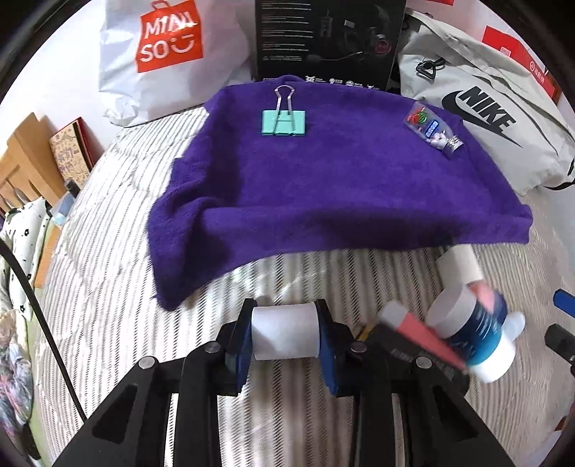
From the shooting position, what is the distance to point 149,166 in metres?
0.19

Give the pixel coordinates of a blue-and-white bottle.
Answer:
[474,334]

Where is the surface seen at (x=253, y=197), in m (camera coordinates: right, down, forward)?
(-0.023, -0.039, 0.159)

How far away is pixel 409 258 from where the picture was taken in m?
0.14

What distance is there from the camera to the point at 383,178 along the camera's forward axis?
0.564 feet

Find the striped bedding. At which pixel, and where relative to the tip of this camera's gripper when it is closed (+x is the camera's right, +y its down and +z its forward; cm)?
(108,287), offset (-13.5, -0.5, -0.2)

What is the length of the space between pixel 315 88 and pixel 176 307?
0.869ft

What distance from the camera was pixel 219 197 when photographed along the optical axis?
0.14 m

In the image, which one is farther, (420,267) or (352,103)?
(352,103)

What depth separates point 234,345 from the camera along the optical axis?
3.01 inches

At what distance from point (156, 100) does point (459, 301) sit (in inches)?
14.51

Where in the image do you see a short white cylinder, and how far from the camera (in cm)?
(286, 336), 9.3 cm

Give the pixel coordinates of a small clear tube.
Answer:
(431, 129)

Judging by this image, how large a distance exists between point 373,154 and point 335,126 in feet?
0.18

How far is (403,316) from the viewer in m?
0.11

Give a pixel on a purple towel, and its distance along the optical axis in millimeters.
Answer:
(323,187), 165 millimeters

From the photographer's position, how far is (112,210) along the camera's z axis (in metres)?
0.16

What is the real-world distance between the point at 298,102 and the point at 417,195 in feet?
0.56

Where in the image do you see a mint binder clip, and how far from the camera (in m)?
(285, 122), 0.191 m

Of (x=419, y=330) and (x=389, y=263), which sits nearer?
(x=419, y=330)

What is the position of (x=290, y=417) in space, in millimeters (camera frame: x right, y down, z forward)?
(3, 91, 95)

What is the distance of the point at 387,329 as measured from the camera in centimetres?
10.1

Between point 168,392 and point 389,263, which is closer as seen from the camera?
point 168,392
